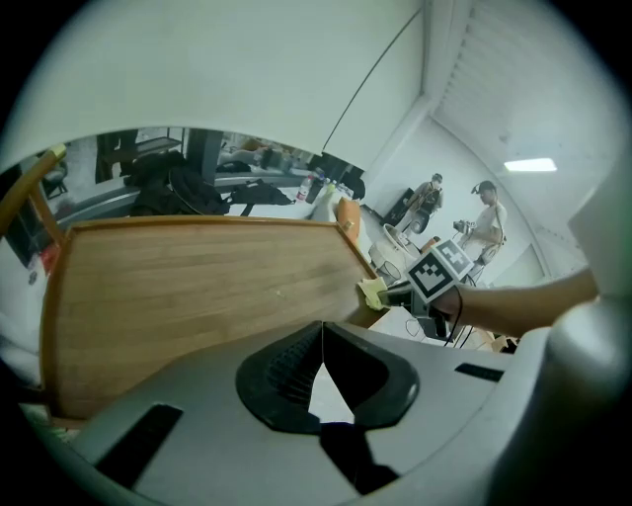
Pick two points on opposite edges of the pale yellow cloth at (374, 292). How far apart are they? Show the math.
Physical size: about 7.3 cm
Endpoints: (369, 280), (382, 309)
Apparent size = sqrt((382 - 369)^2 + (309 - 280)^2) = 32 px
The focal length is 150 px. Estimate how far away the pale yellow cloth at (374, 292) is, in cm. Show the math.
Distance = focal length * physical size / apparent size = 150 * 7.3 / 32 = 34.2 cm
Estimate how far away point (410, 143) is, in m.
2.38
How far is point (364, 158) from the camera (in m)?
1.88
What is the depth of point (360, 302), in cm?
31.1
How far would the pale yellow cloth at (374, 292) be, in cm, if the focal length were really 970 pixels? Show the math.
Distance = focal length * physical size / apparent size = 970 * 7.3 / 32 = 221.3 cm
